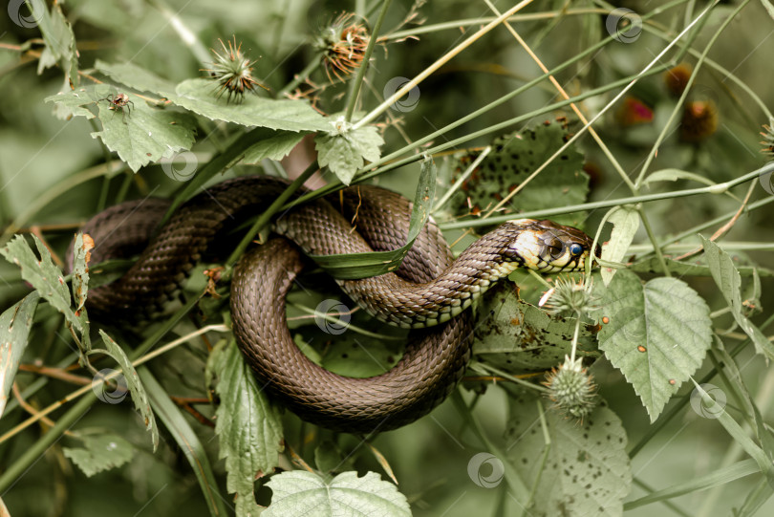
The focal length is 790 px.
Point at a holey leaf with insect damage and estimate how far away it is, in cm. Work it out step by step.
Position in the image: (654, 334)
Edge pixels: (625, 269), (673, 394)
Span in the image = √((673 - 625)² + (394 - 269)²) = 134 px
Real span ≈ 3.9 cm
Depth = focal length · real span / span in the image = 790 · 3.9 / 134 = 23.0 cm
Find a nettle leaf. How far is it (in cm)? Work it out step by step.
Position in the image: (244, 421)
Edge pixels: (228, 343), (253, 500)
Span in the image = √((253 - 228)² + (500 - 343)²) = 159 px
Real span ≈ 4.9 cm
Depth = focal length · real span / span in the image = 790 · 4.9 / 159 = 24.3 cm
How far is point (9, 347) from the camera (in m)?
0.22
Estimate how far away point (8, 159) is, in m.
0.32
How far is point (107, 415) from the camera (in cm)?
31.4
